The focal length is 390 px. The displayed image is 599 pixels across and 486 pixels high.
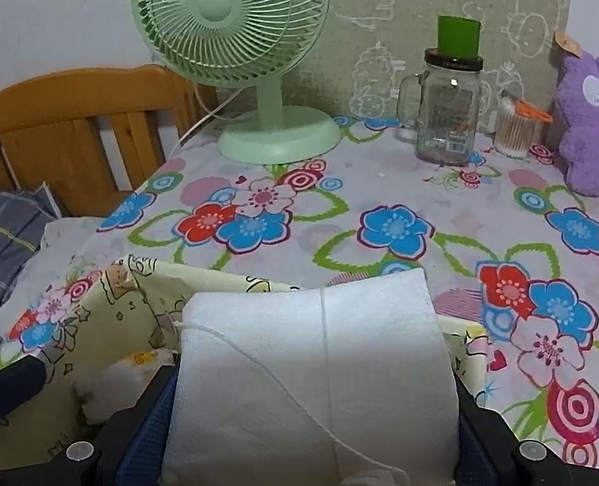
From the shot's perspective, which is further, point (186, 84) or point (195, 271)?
point (186, 84)

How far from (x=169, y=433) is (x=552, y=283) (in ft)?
1.096

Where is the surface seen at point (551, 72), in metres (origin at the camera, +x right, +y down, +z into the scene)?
(0.375, -0.265, 0.455)

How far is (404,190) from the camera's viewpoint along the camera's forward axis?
1.375ft

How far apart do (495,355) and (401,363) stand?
19.7cm

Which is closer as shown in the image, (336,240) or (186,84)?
(336,240)

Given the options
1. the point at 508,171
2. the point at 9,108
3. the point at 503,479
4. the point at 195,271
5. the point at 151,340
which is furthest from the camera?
the point at 9,108

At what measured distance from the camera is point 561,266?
0.311 meters

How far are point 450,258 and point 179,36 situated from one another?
353 millimetres

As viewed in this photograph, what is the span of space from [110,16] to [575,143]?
77.7 centimetres

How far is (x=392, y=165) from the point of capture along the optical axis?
46.8 cm

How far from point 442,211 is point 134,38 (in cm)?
59.4

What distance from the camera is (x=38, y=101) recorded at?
27.14 inches

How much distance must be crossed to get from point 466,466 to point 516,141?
51.3cm

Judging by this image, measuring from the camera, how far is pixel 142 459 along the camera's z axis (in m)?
0.075

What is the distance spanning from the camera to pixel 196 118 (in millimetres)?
628

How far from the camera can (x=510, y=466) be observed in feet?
0.207

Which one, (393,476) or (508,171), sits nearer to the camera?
(393,476)

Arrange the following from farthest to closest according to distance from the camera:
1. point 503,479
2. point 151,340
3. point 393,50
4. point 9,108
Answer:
point 9,108, point 393,50, point 151,340, point 503,479

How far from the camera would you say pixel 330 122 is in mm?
532

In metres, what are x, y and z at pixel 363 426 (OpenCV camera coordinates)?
(0.015, 0.044, 0.085)

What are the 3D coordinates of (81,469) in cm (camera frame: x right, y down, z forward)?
(-4.6, 4.6, 6.2)

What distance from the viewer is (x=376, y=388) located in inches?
3.59
